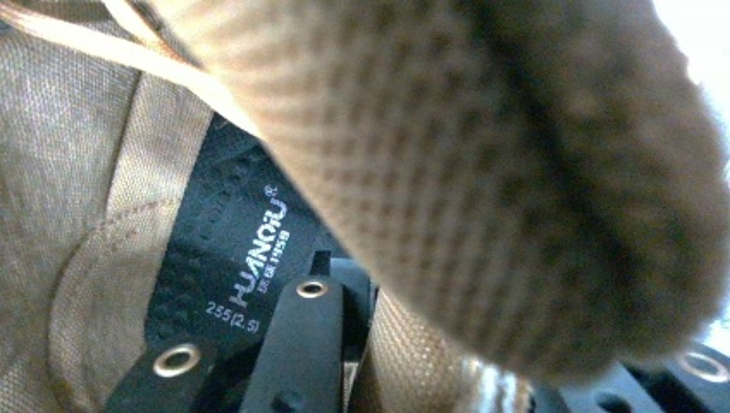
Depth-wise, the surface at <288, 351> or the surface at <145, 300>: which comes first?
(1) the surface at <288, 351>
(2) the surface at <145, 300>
(1) the surface at <288, 351>
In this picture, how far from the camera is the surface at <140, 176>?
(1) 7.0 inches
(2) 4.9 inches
(2) 4.9 inches
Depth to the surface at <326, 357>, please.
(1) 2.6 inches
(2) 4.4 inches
(1) 2.6 inches
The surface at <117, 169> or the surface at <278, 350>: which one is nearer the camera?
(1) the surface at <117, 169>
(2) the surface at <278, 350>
(2) the surface at <278, 350>
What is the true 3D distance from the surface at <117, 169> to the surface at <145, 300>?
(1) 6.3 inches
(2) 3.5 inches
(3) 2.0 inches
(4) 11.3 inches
(3) 2.0 inches
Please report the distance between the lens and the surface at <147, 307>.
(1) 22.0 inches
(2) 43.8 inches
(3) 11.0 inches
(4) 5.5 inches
(4) 5.5 inches
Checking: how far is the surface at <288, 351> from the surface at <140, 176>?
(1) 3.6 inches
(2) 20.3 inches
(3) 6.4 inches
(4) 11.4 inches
(1) 3.6 inches
